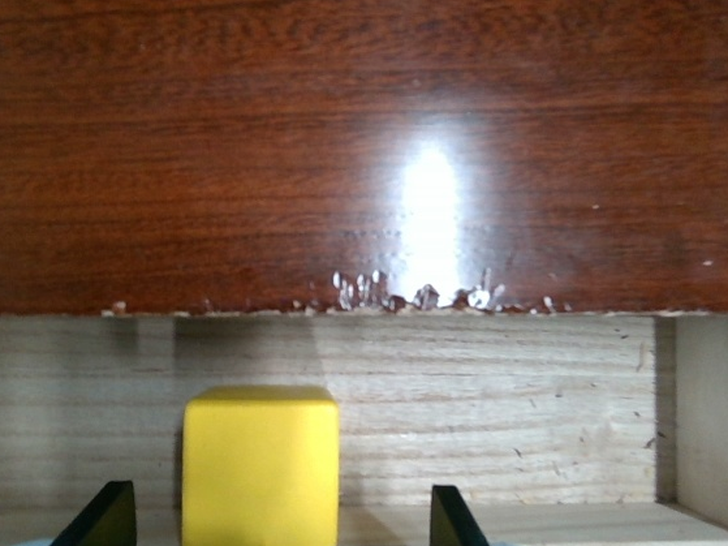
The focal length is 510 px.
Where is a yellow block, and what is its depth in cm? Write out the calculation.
Position in the image: (259, 472)
Endpoints: (181, 471), (339, 471)
Apparent size = 339 - 181 = 158 px
True size ≈ 5.0 cm
Distance = focal length * true size / apparent size = 510 * 5.0 / 158 = 16.1 cm
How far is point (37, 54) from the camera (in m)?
0.125
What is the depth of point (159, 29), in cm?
12.6
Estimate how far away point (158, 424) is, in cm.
20.3
